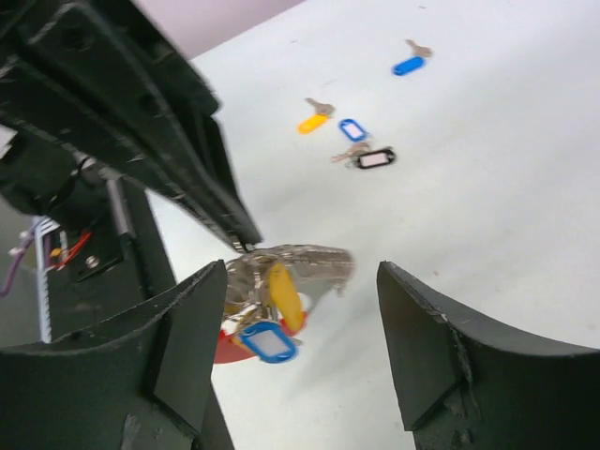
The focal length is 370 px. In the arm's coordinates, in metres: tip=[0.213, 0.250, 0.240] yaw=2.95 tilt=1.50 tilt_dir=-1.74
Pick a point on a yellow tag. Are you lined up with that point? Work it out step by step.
Yellow tag: pixel (284, 294)
Going straight down, the gripper lands at: (356, 384)
Gap right in the picture ≈ -0.021 m
Gap up in the picture ≈ 0.014 m
Picture right, in the arm's axes = (cos(yaw), sin(yaw)) = (cos(2.95), sin(2.95)) = (-0.982, 0.190)
Picture up, in the arm's axes = (-sin(yaw), cos(yaw)) = (-0.190, -0.982)
Move = gap right × picture right + gap up × picture up = -0.021 × (-0.982, 0.190) + 0.014 × (-0.190, -0.982) = (0.018, -0.018) m
Target = tip + move = (0.213, 0.250) + (0.018, -0.018) = (0.231, 0.232) m
Distance to move = √(0.018² + (-0.018)²) = 0.025 m
Lined up (within 0.02 m)? 0.025 ≥ 0.02, so no
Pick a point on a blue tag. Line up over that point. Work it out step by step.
Blue tag: pixel (265, 337)
Going straight down, the gripper lands at: (356, 384)
Gap right in the picture ≈ -0.036 m
Gap up in the picture ≈ -0.005 m, after correcting for the viewing angle (in raw pixels, the point is above the landing spot)
Picture right, in the arm's axes = (cos(yaw), sin(yaw)) = (cos(2.95), sin(2.95)) = (-0.982, 0.190)
Picture up, in the arm's axes = (-sin(yaw), cos(yaw)) = (-0.190, -0.982)
Move = gap right × picture right + gap up × picture up = -0.036 × (-0.982, 0.190) + (-0.005) × (-0.190, -0.982) = (0.036, -0.002) m
Target = tip + move = (0.213, 0.250) + (0.036, -0.002) = (0.249, 0.248) m
Distance to move = √(0.036² + (-0.002)²) = 0.036 m
Already lined up (within 0.02 m)? 0.036 ≥ 0.02, so no
